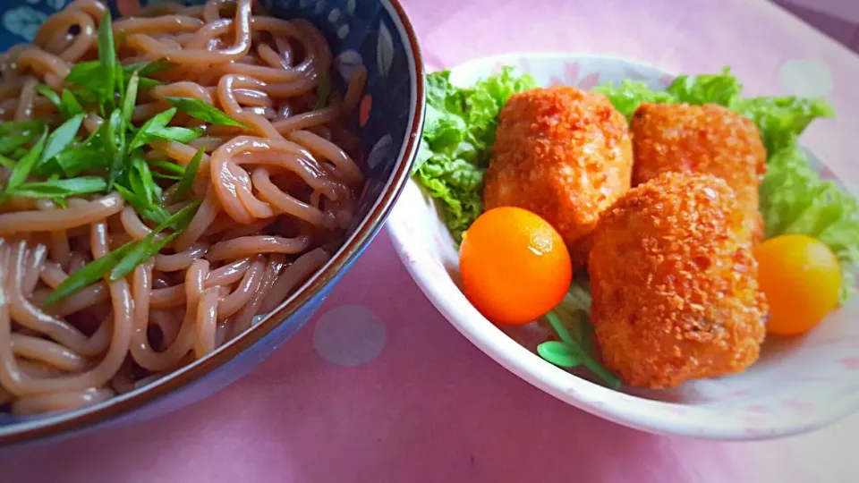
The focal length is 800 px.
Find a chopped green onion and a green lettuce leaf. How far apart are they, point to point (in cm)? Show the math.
Chopped green onion: at (62, 187), depth ≈ 15.8 cm
Green lettuce leaf: at (784, 163), depth ≈ 22.7 cm
Offset in the image plane ≈ 17.5 cm
Depth offset = 22.7 - 15.8 = 6.9 cm
Straight-line distance = sqrt(offset in the image plane^2 + depth offset^2) = sqrt(17.5^2 + 6.9^2) = 18.8 cm
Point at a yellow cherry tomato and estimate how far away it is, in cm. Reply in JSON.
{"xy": [514, 266], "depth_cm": 18.6}
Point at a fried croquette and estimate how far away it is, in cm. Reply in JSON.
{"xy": [676, 283], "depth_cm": 18.0}
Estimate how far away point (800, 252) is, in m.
0.20
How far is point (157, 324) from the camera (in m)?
0.16
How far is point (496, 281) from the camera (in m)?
0.19
